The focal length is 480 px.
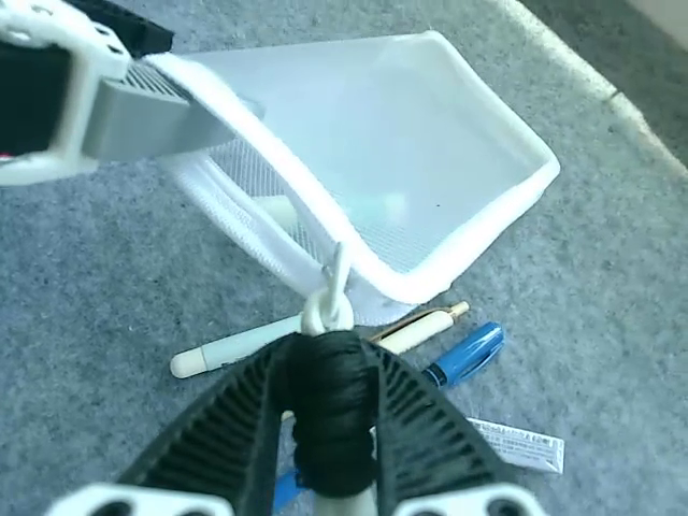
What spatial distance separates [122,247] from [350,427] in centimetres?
17.9

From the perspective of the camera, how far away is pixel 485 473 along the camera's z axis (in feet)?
0.266

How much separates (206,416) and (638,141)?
1.128ft

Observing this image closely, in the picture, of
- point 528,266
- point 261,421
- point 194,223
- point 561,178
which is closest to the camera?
point 261,421

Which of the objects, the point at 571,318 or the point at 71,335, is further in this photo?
the point at 571,318

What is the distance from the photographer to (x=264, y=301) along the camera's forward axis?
9.43 inches

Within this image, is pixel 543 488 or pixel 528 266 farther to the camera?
pixel 528 266

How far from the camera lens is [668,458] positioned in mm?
240

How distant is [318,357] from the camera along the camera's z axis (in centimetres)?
11.1

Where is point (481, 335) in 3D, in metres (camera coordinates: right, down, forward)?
(0.062, 0.038, 0.241)

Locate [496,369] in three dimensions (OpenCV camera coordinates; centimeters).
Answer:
(7.0, 5.6, 24.5)

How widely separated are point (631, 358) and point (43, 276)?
298mm

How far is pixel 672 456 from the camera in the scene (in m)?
0.241

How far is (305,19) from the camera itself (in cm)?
32.7

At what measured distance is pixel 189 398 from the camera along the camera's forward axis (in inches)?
8.47

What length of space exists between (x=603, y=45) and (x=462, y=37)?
0.115 metres

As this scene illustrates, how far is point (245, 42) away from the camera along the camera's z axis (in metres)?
0.309
